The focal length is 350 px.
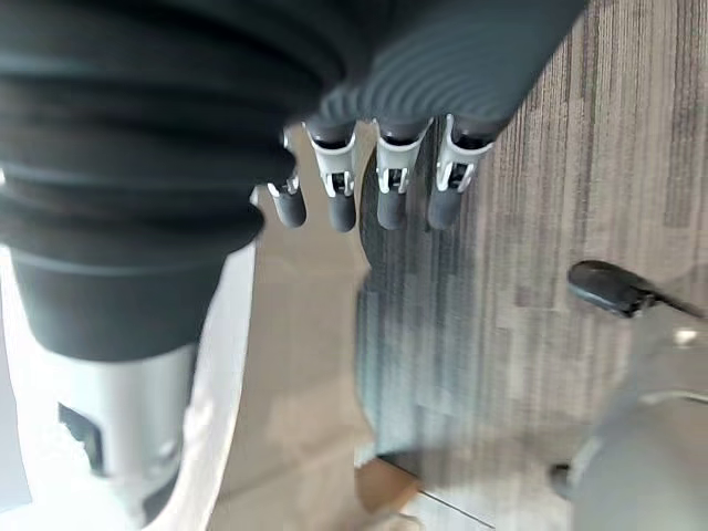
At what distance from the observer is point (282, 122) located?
65 mm

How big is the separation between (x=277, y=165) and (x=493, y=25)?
4.9 cm

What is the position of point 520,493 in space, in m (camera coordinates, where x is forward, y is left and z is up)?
(0.658, -0.346, -0.399)

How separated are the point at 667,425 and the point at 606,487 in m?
0.06

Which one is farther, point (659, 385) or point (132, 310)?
point (659, 385)

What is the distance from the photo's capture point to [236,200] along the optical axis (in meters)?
0.07

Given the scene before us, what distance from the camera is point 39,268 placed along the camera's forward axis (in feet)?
0.20

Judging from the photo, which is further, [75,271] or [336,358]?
[336,358]

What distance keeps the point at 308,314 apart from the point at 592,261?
1.506 feet

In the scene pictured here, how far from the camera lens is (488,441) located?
0.69 meters

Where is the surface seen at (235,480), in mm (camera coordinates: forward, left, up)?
(438, 128, -248)

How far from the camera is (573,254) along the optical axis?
0.57 meters

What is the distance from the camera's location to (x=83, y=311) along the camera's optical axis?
0.215 feet

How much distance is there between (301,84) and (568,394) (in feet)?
2.31

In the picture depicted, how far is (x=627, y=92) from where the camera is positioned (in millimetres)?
509

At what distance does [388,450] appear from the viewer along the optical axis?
2.792ft

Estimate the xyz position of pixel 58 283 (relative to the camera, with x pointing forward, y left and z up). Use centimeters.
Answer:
(6.2, 5.0, 0.0)

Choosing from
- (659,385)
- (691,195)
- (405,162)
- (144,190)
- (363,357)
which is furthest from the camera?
(363,357)

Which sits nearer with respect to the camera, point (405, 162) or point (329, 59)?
point (329, 59)

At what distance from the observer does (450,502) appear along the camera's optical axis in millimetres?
754

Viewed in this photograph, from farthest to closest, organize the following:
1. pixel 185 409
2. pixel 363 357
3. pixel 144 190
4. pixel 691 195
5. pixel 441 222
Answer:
pixel 363 357 → pixel 691 195 → pixel 441 222 → pixel 185 409 → pixel 144 190

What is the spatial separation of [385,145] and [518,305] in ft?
1.95

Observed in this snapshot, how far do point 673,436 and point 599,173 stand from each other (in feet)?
1.58
